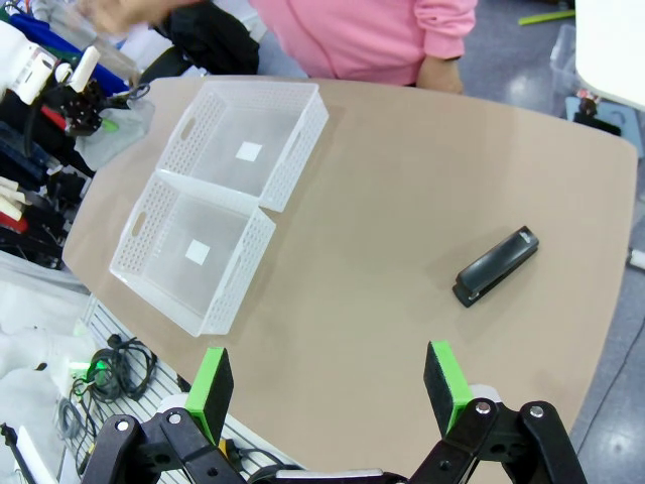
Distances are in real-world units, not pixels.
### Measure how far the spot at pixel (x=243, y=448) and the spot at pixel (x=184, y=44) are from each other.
203.8 centimetres

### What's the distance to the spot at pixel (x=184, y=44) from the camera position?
177.1 centimetres

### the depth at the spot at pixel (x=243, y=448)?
62.3 centimetres

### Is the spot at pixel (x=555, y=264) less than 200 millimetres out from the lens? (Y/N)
N

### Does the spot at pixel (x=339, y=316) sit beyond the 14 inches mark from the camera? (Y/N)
Y

